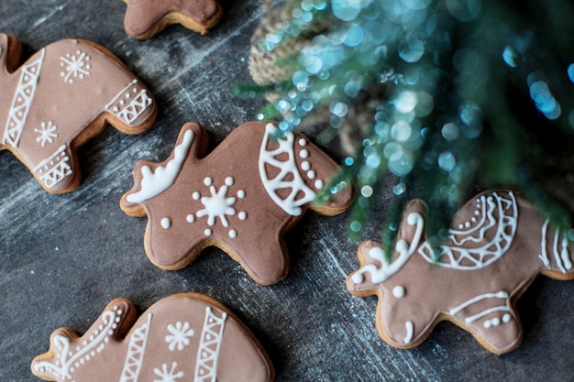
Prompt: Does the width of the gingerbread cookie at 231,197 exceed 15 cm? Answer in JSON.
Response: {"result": false}

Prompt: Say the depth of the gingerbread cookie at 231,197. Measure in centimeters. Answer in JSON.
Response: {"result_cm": 38.9}

